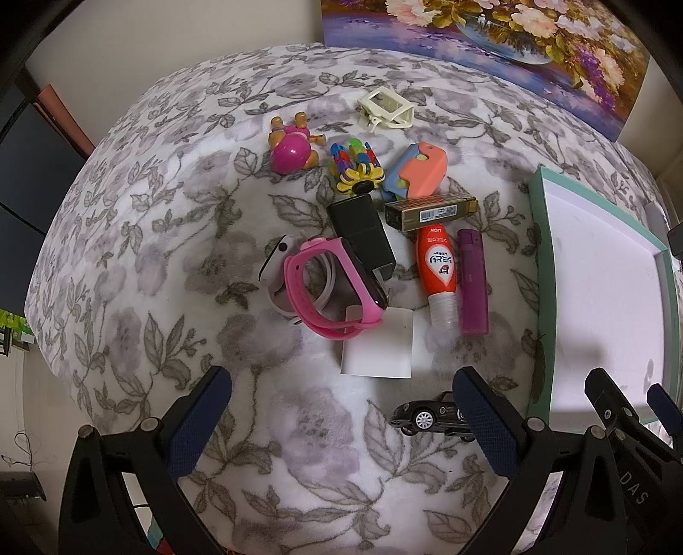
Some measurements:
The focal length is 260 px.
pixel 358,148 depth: 0.18 metres
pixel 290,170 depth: 0.21 metres
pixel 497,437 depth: 0.06 metres
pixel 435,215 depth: 0.17 metres
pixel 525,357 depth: 0.16 metres
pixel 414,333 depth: 0.17 metres
